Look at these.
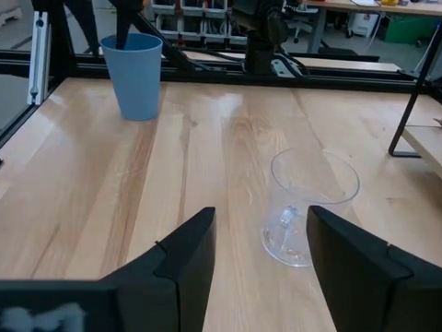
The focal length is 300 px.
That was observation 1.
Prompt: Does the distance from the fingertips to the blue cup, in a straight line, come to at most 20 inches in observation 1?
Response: yes

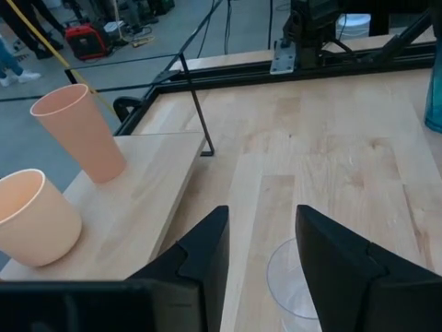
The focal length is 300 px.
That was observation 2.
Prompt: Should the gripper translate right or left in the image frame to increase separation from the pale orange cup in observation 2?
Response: right

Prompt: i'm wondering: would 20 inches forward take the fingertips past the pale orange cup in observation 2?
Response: yes

